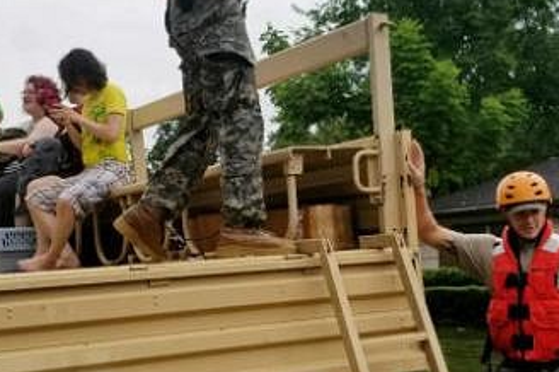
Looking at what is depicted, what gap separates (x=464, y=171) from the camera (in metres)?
30.2

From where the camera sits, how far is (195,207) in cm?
636

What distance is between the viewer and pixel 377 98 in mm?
5170

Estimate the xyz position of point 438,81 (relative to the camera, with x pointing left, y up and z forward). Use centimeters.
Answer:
(-357, 235, 2735)

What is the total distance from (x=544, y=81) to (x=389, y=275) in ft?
112

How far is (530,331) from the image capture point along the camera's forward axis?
544 cm

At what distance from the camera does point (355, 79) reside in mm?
29244

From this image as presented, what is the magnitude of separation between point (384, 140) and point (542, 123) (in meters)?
33.9

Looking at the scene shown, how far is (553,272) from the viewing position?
5468 mm

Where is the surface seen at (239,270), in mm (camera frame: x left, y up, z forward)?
(153, -323, 4663)

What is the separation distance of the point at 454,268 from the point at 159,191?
19086mm

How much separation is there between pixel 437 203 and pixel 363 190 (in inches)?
1026

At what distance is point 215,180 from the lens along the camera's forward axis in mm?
6015

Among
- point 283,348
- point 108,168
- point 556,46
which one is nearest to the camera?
point 283,348

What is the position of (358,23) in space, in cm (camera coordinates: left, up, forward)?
(-34, 70, 528)

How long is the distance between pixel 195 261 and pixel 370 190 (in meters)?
0.94

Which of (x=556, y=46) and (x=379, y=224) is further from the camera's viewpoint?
(x=556, y=46)

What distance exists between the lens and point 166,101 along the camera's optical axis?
6894 mm

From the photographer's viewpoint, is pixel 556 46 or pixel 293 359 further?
pixel 556 46

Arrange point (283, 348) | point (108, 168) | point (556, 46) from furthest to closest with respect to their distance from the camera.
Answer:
1. point (556, 46)
2. point (108, 168)
3. point (283, 348)

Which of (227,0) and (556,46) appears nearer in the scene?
(227,0)

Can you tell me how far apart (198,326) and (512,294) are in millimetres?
1698

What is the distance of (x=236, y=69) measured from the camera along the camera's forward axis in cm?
517
